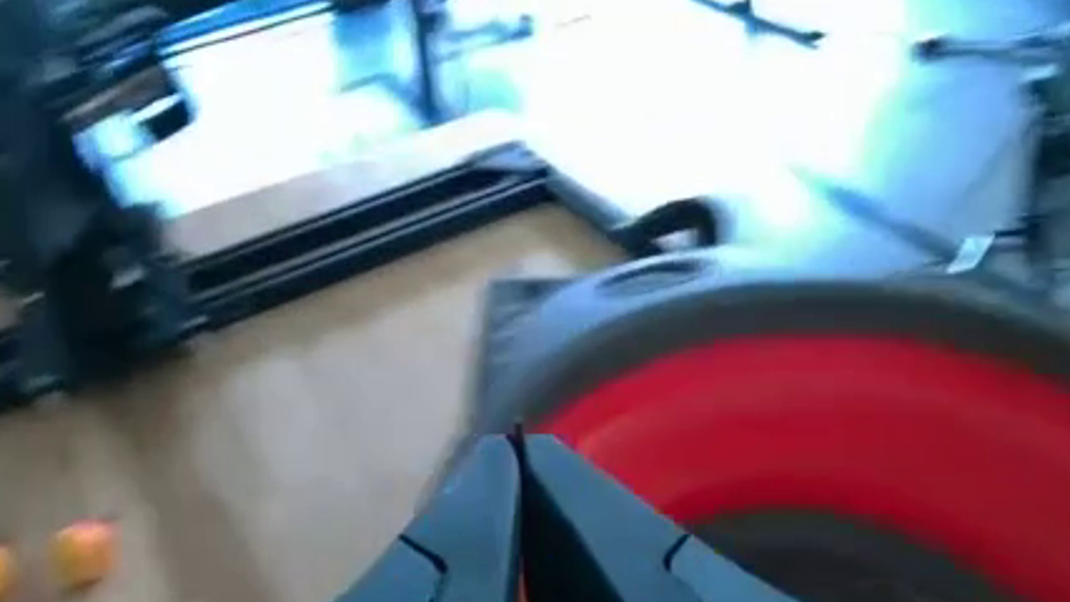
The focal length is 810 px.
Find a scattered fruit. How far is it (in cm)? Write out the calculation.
Location: (86, 540)
Edge pixels: (82, 520), (82, 585)
Size in the image = 585 - 520 = 65 px
True size: about 3.5 cm
Distance from the camera = focal length * true size / size in the image = 810 * 3.5 / 65 = 43.6 cm
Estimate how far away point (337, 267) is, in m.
0.633
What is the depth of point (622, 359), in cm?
23.0
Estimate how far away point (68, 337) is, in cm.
56.3
